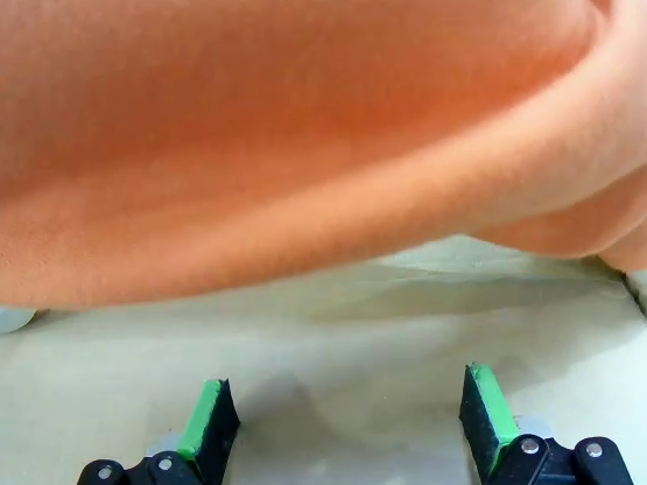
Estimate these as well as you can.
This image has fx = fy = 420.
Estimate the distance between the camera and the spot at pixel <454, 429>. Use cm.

Looks like 21.8 centimetres.

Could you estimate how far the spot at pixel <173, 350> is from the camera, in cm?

It's 28.4 centimetres away.

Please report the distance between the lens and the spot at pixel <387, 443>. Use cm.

Around 22.0 centimetres.

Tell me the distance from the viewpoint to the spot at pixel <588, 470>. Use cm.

The spot at pixel <588, 470> sits about 9.2 centimetres away.

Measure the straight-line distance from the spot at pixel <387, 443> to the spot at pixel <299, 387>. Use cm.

They're about 6.2 centimetres apart.

